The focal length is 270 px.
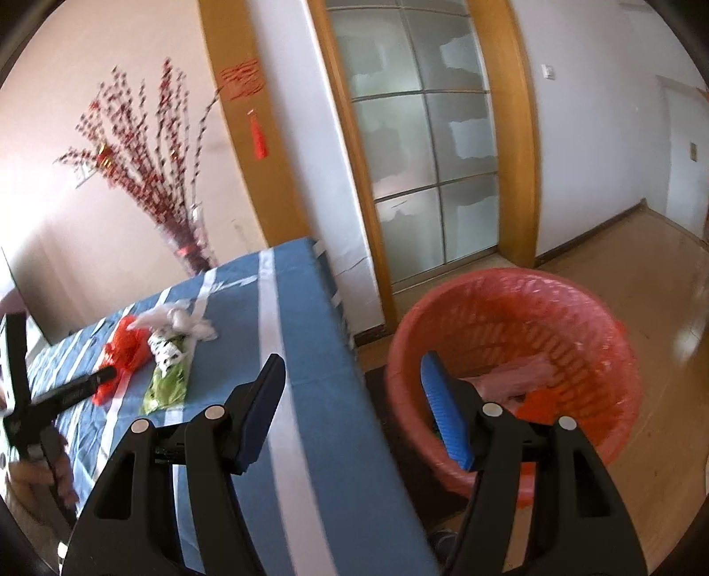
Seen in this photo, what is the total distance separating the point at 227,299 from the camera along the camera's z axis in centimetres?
41.8

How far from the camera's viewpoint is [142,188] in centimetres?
43.7

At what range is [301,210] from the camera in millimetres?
901

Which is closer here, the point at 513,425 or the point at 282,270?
the point at 513,425

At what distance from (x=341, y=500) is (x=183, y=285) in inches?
21.52

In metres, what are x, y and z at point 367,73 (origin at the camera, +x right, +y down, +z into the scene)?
(0.060, -0.971, 0.955)

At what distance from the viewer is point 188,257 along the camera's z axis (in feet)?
1.877

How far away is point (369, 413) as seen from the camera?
20.9 centimetres

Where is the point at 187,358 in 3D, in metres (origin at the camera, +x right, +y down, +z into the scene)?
(-0.223, 0.094, 0.310)

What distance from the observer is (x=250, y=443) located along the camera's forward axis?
7.1 centimetres

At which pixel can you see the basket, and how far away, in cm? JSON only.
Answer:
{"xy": [514, 354], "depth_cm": 37.0}

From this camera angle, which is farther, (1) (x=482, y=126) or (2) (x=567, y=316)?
(1) (x=482, y=126)

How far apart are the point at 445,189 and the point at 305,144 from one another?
854 millimetres

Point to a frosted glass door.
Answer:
[421, 177]

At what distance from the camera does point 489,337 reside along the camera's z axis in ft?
1.232

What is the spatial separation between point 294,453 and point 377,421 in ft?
0.241

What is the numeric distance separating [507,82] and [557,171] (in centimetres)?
59.0

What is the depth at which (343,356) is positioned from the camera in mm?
269

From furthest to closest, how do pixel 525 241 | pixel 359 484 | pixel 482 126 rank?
pixel 525 241
pixel 482 126
pixel 359 484
